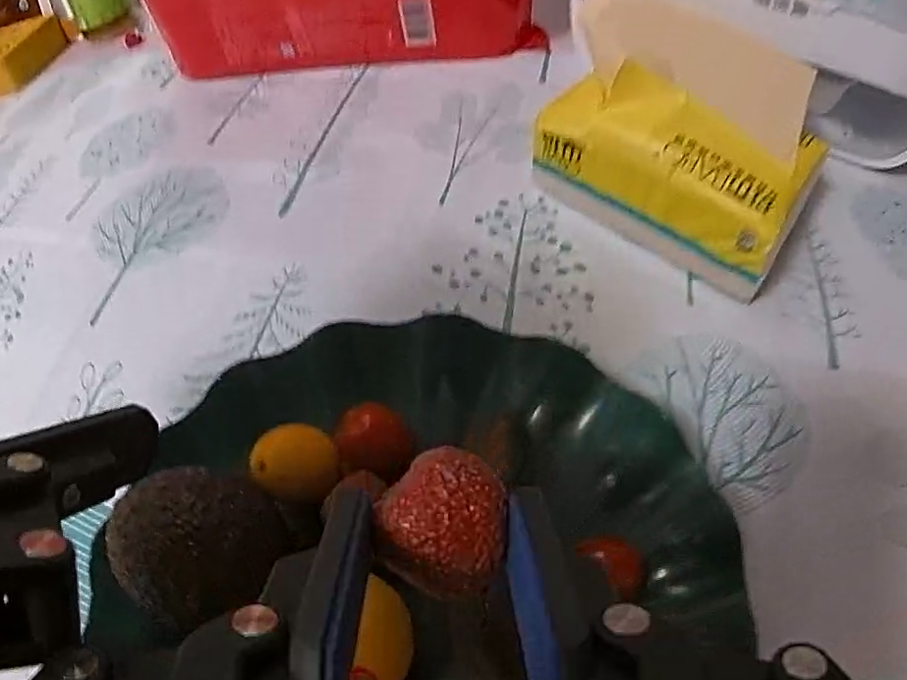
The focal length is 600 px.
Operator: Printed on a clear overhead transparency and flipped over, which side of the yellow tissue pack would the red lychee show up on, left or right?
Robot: right
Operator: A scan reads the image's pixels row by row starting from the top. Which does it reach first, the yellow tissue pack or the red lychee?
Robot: the yellow tissue pack
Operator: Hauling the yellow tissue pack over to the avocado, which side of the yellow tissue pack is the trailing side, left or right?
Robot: right
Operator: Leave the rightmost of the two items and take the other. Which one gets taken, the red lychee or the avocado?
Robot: the avocado
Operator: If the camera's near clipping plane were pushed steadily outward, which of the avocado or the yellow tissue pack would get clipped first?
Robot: the avocado
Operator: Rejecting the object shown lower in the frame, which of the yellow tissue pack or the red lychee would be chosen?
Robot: the yellow tissue pack
